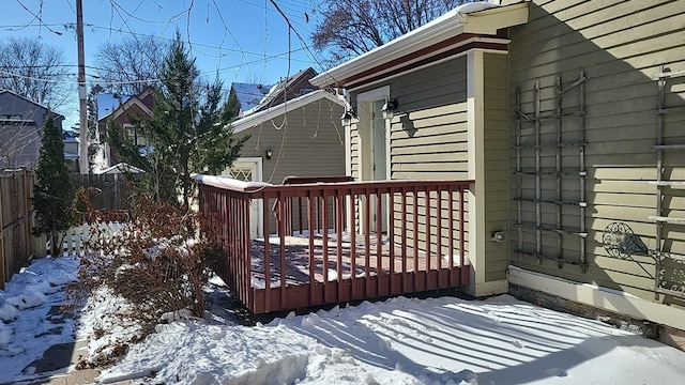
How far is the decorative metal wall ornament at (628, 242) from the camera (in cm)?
382.0
